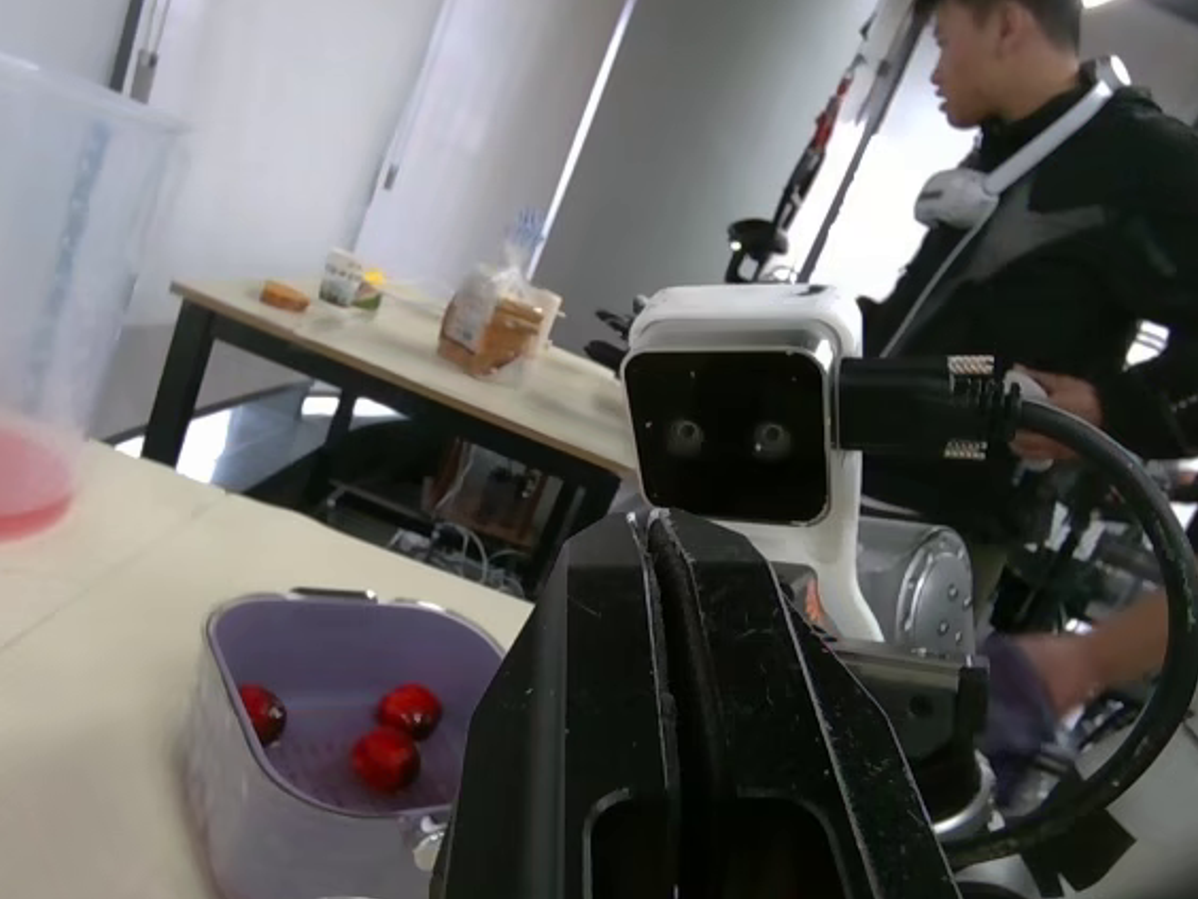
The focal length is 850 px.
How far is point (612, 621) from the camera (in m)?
0.069
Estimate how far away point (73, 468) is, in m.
0.561
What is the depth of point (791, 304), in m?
0.163
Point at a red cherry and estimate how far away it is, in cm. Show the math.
Location: (383, 757)
Edge pixels: (363, 736), (410, 783)
Size in pixels = √((410 − 363)² + (783 − 736)²) = 66 px
True size ≈ 3.1 cm
Distance = focal length × true size ÷ size in pixels = 850 × 3.1 ÷ 66 = 39.9 cm
